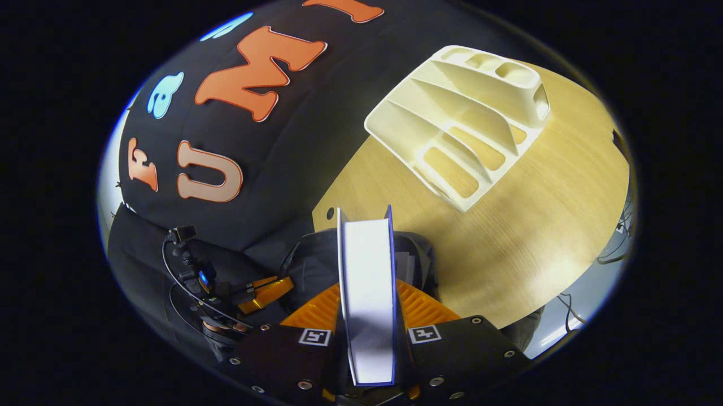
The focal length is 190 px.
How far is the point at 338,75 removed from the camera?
0.408 meters

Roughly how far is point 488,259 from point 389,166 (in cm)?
40.3

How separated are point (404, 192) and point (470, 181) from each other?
0.598ft

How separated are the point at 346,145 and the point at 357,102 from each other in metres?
0.203

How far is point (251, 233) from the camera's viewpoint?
838mm

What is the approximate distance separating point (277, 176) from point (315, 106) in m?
0.336

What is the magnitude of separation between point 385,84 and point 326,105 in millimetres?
223

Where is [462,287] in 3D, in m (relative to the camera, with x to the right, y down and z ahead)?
(0.189, 0.171, 0.273)

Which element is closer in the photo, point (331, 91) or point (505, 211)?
point (505, 211)

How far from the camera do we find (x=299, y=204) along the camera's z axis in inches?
32.64

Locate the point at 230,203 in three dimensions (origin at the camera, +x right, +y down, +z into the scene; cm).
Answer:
(-57.2, -2.1, 63.2)

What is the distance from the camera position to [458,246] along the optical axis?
309 mm

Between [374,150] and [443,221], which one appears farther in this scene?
[374,150]

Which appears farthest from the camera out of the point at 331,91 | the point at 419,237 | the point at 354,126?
the point at 354,126

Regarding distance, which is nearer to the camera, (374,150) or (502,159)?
(502,159)

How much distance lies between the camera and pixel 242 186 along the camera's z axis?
59.8 cm

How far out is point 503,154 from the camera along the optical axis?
26.4 centimetres

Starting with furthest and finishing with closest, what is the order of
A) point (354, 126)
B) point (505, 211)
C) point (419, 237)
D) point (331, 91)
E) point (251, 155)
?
1. point (354, 126)
2. point (251, 155)
3. point (331, 91)
4. point (419, 237)
5. point (505, 211)

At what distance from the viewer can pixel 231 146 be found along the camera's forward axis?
452mm

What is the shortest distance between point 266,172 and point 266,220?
32.9 centimetres

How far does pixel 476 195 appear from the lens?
0.977 feet

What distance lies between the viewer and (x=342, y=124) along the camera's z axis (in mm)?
574

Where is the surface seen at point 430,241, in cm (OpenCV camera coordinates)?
(14.5, 8.1, 36.1)
